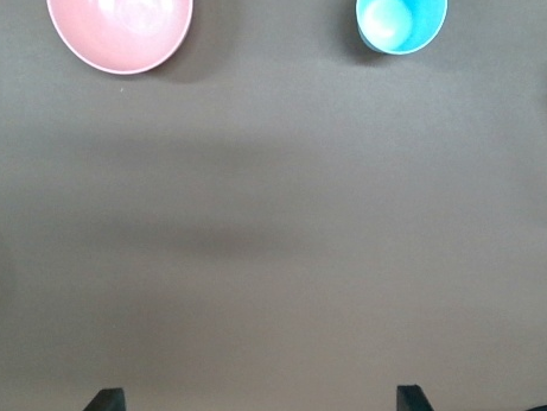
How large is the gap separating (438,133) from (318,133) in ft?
0.419

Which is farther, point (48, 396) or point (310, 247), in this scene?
point (48, 396)

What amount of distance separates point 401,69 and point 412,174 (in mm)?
110

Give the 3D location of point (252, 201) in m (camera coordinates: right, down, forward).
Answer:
(-0.023, -0.004, 0.513)

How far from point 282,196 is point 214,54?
16.6cm

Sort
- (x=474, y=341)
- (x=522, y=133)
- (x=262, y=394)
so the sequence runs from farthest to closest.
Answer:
1. (x=262, y=394)
2. (x=474, y=341)
3. (x=522, y=133)

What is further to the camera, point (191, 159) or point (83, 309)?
point (83, 309)

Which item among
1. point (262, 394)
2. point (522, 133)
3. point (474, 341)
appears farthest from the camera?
point (262, 394)

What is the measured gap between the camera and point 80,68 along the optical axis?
50.0 cm

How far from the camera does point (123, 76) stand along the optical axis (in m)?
0.498

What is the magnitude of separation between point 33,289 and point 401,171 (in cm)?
45.1

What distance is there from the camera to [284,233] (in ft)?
1.698

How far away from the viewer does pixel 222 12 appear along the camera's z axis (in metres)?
0.478

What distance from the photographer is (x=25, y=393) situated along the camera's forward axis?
1.922 ft

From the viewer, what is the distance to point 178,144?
19.99 inches

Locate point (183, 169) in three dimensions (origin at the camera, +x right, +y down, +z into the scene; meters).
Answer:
(-0.099, -0.040, 0.513)

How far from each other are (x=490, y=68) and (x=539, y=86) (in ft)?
0.180

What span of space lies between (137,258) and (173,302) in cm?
6.7

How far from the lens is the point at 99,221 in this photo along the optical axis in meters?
0.532

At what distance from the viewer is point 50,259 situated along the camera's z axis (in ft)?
1.791

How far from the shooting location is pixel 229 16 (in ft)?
1.569

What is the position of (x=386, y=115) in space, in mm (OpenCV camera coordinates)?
(120, -95, 485)
